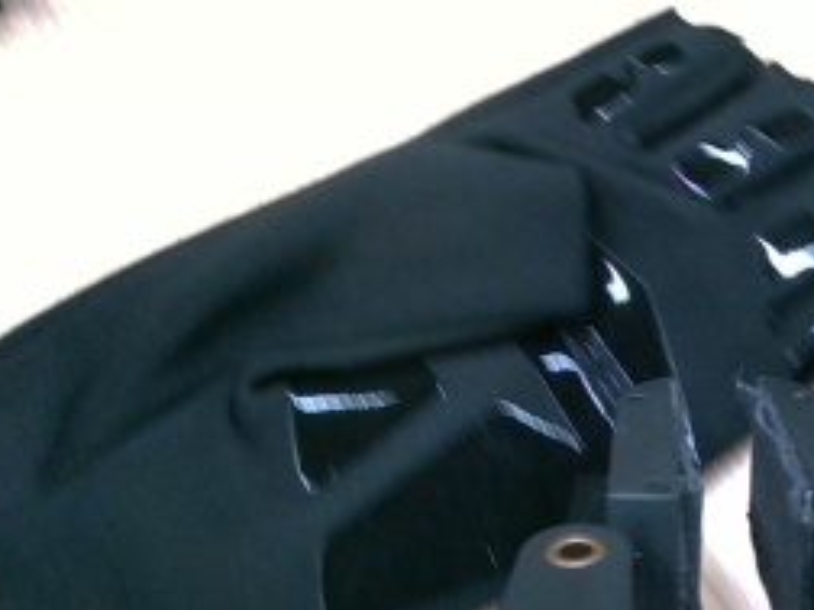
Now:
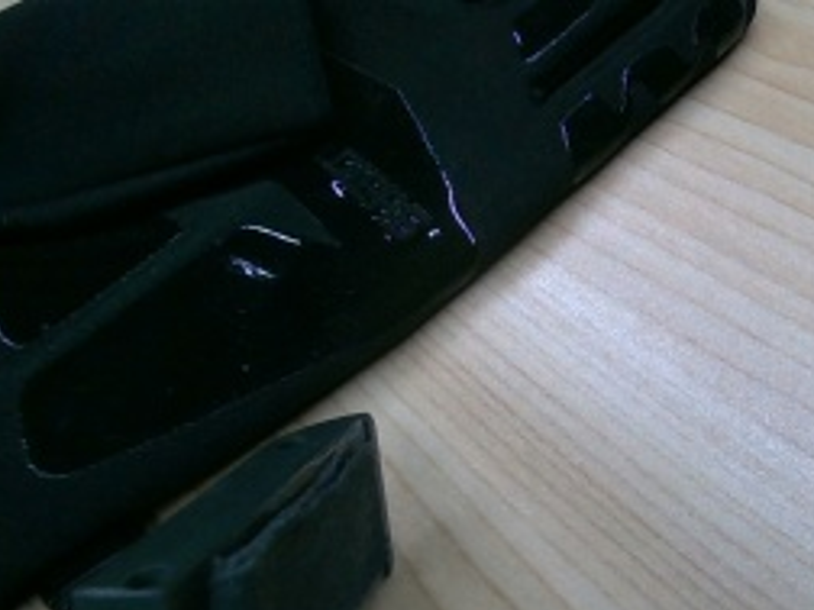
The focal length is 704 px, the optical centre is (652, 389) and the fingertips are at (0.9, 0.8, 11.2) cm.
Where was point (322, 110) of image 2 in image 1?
[580, 296]
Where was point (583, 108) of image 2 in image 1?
[809, 339]
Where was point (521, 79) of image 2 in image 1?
[761, 298]
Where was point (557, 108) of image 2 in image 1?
[786, 333]
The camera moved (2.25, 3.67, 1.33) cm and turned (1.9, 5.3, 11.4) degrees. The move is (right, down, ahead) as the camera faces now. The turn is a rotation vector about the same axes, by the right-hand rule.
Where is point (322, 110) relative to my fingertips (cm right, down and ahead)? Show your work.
In image 1: (580, 296)
Lens distortion: small
Without the rotation = (580, 296) rotated by (-1.9, -5.3, -11.4) degrees = (499, 341)
Disparity in y = 341 - 110 = 231 px
Pixels from centre = 341 - 389 = -48 px
Depth = (focal length * move down - pixels from centre * move ahead) / disparity = (704 * 3.67 - (-48) * 1.33) / 231 = (2583.68 - (-63.84)) / 231 = 2647.52 / 231 = 11.5 cm
Right of the camera = (x - centre x) * depth / focal length = (322 - 652) * 11.5 / 704 = -5.4 cm
Down from the camera = (y - centre y) * depth / focal length = (110 - 389) * 11.5 / 704 = -4.6 cm
Offset = (right, down, depth) - fingertips = (-5.4, -4.6, 11.5) - (0.9, 0.8, 11.2) = (-6.3, -5.4, 0.3) cm
Would the fingertips close on that exact spot? no
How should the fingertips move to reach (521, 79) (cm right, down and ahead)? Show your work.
In image 1: (761, 298)
Lens distortion: small
Without the rotation = (761, 298) rotated by (-1.9, -5.3, -11.4) degrees = (678, 309)
Disparity in y = 309 - 79 = 230 px
Pixels from centre = 309 - 389 = -80 px
Depth = (focal length * move down - pixels from centre * move ahead) / disparity = (704 * 3.67 - (-80) * 1.33) / 230 = (2583.68 - (-106.4)) / 230 = 2690.08 / 230 = 11.7 cm
Right of the camera = (x - centre x) * depth / focal length = (521 - 652) * 11.7 / 704 = -2.2 cm
Down from the camera = (y - centre y) * depth / focal length = (79 - 389) * 11.7 / 704 = -5.2 cm
Offset = (right, down, depth) - fingertips = (-2.2, -5.2, 11.7) - (0.9, 0.8, 11.2) = (-3.1, -6.0, 0.5) cm
Would the fingertips close on that exact spot? no
